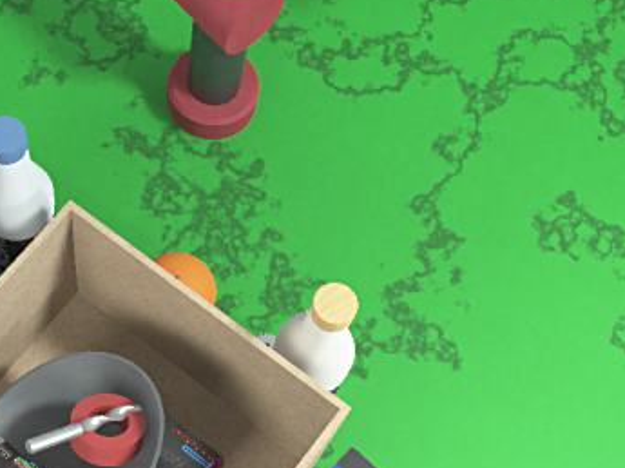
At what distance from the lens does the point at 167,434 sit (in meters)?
0.953

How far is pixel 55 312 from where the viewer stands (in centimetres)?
103.7

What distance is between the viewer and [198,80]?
3.573 ft

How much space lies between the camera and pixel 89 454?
877 mm

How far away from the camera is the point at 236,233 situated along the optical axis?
1107 mm

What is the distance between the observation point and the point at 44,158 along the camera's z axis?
111.0 centimetres

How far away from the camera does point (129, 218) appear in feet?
3.601

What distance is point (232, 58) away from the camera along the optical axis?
1053 millimetres
